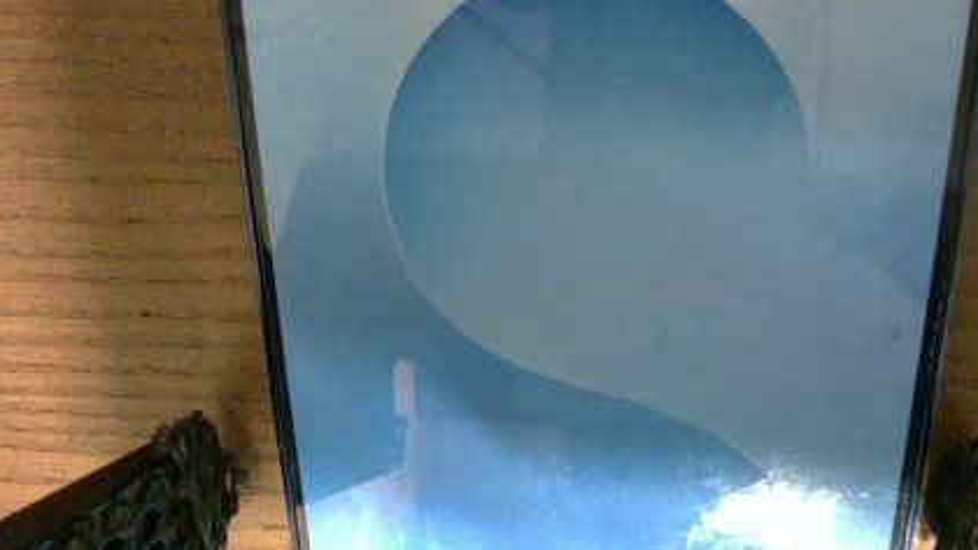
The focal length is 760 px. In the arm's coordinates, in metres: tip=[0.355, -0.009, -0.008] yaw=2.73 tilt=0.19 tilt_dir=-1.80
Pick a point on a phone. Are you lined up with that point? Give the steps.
Phone: pixel (608, 12)
Spot straight below the gripper: (573, 483)
Error right in the picture: about 0.003 m
Error up in the picture: about 0.057 m
Picture right, in the arm's axes = (cos(yaw), sin(yaw)) = (cos(2.73), sin(2.73)) = (-0.916, 0.400)
Picture up, in the arm's axes = (-sin(yaw), cos(yaw)) = (-0.400, -0.916)
Move = error right * picture right + error up * picture up = 0.003 * (-0.916, 0.400) + 0.057 * (-0.400, -0.916) = (-0.026, -0.051) m
Target = tip + move = (0.355, -0.009) + (-0.026, -0.051) = (0.329, -0.060) m
Length of the move = sqrt((-0.026)^2 + (-0.051)^2) = 0.057 m
Lined up (within 0.02 m)? 0.057 >= 0.02, so no
